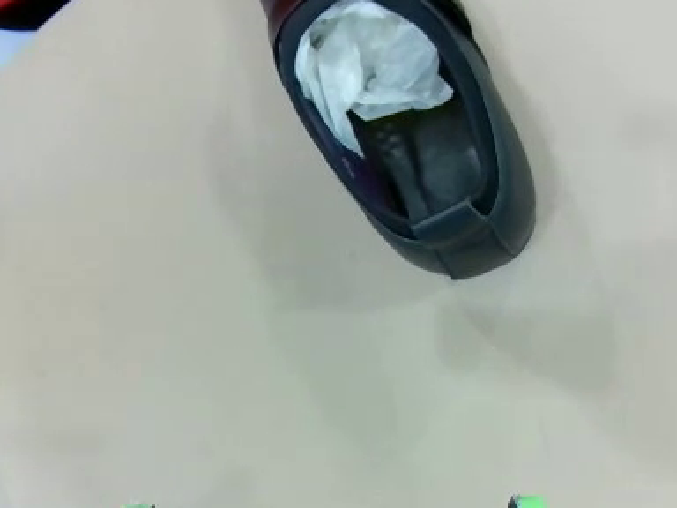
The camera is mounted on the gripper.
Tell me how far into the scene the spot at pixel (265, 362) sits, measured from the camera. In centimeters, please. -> 36.0 cm
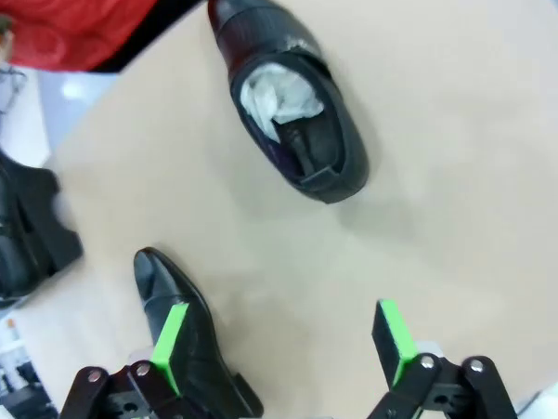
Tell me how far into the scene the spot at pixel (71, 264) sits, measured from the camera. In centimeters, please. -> 50.4 cm
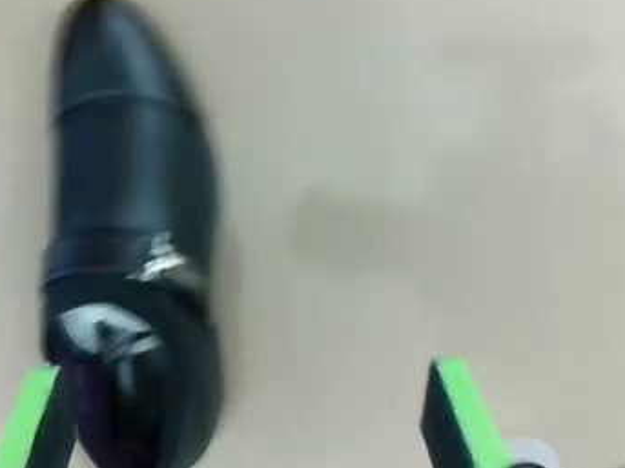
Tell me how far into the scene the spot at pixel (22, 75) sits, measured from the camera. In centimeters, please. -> 37.9 cm
